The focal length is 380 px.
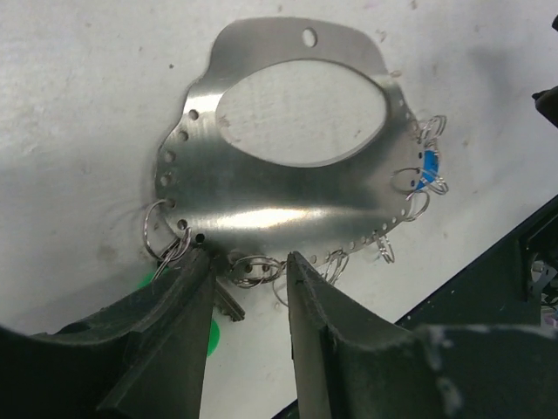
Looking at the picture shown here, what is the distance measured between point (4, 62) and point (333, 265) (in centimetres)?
17.0

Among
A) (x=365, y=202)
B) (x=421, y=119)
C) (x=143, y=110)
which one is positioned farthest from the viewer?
(x=421, y=119)

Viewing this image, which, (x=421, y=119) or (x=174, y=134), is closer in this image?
(x=174, y=134)

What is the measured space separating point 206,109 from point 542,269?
1.298 ft

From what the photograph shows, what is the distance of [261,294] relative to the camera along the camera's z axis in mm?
182

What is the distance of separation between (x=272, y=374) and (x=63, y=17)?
178 mm

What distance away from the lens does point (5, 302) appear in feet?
0.384

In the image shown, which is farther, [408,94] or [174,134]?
[408,94]

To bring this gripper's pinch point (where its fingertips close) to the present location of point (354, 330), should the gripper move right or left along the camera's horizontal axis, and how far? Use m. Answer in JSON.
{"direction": "right", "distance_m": 0.027}

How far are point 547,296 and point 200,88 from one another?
1.470 ft

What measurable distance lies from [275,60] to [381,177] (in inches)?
3.75

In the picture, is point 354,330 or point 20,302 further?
point 20,302

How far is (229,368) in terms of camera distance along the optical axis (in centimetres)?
17.6

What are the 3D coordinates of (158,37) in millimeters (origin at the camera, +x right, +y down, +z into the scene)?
(-45, -64, 139)

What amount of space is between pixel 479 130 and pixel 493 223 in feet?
0.279

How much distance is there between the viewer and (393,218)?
0.775ft

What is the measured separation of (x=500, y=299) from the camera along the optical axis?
355mm

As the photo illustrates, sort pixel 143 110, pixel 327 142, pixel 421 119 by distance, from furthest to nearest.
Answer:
1. pixel 421 119
2. pixel 327 142
3. pixel 143 110

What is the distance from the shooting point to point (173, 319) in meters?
0.085

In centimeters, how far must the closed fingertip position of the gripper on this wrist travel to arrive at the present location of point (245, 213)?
2.7

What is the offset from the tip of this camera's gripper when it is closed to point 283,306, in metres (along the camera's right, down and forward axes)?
(0.015, 0.031, 0.043)

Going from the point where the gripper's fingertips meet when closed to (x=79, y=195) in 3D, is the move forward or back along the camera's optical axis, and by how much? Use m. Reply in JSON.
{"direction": "back", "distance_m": 0.021}

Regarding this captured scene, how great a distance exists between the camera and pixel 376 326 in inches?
2.95

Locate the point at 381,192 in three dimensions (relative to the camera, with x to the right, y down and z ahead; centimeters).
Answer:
(6.0, -1.0, 22.7)

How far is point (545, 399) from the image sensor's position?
0.030m

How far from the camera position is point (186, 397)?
99mm

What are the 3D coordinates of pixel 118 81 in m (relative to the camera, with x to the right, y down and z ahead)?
(-0.057, -0.045, 0.132)
